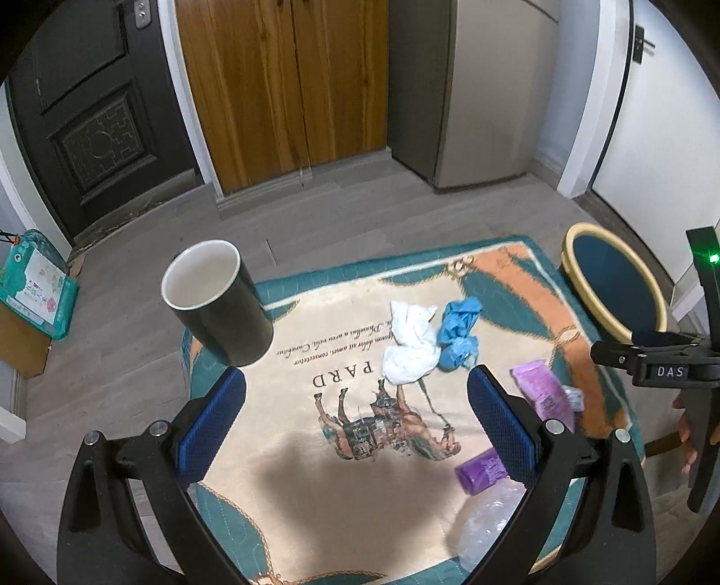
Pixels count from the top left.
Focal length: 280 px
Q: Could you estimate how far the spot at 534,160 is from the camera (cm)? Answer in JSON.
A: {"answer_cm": 98.2}
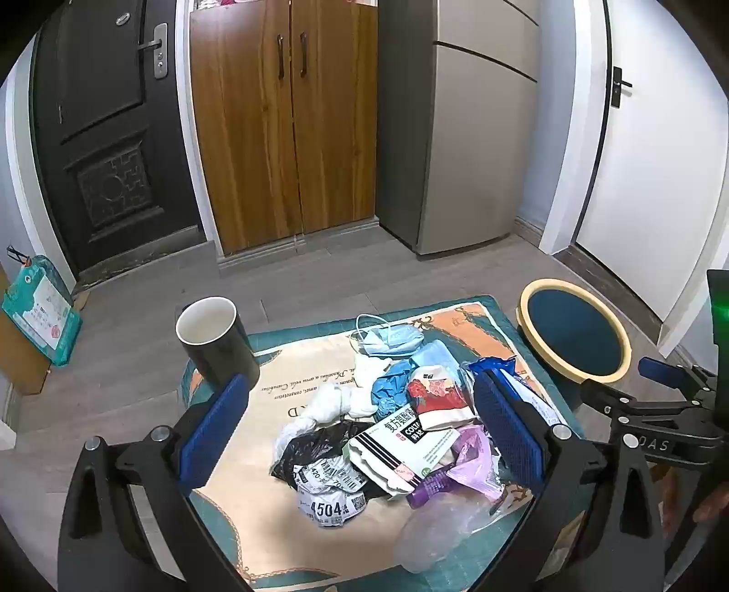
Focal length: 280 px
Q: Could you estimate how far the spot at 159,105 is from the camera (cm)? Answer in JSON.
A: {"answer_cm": 76.8}
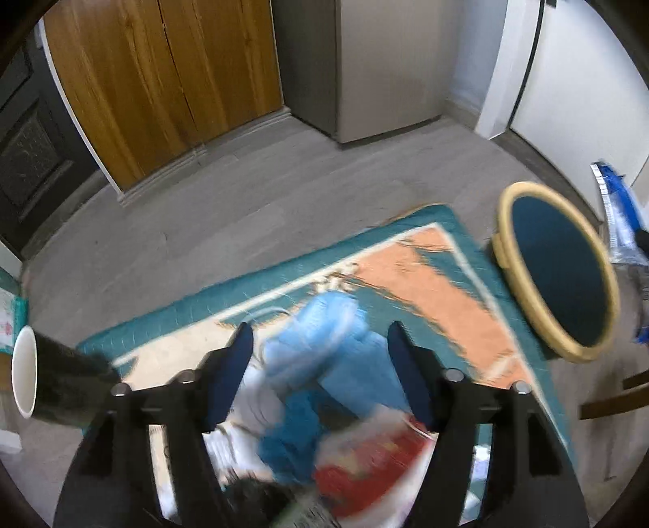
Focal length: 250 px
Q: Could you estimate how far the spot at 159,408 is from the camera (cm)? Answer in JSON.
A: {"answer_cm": 5.6}
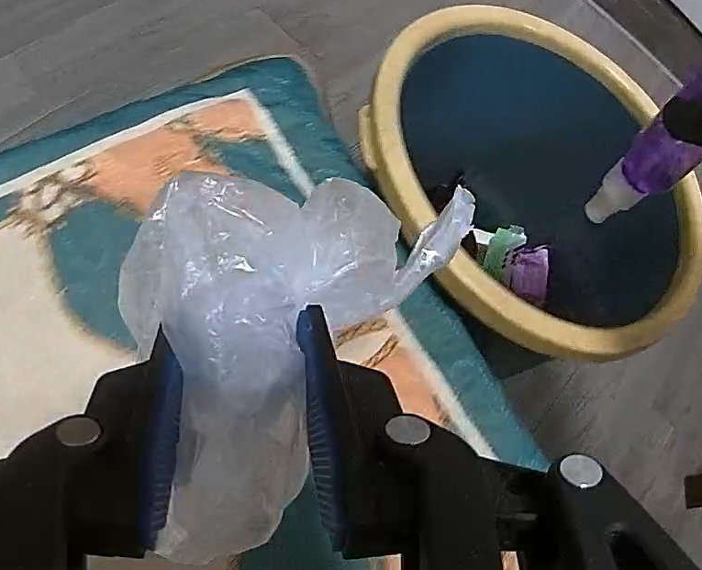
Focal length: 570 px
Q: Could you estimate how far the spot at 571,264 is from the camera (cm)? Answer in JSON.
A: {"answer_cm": 49.8}
